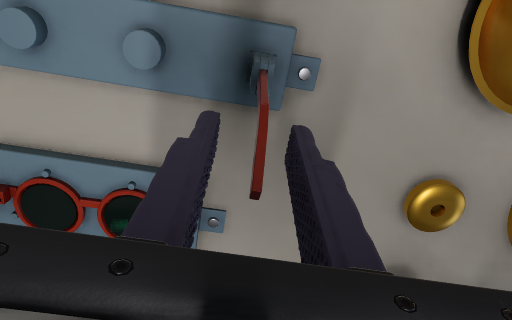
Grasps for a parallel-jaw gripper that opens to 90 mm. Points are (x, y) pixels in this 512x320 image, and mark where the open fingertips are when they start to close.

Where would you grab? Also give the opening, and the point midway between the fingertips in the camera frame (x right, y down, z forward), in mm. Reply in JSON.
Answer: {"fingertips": [[396, 226], [468, 178]], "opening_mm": 71, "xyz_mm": [150, 37, 304]}

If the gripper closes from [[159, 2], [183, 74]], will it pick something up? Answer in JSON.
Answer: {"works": false, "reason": "slips"}

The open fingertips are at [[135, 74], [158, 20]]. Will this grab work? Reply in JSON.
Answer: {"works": true}

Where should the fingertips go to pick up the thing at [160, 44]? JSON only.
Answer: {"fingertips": [[130, 13], [161, 82]]}

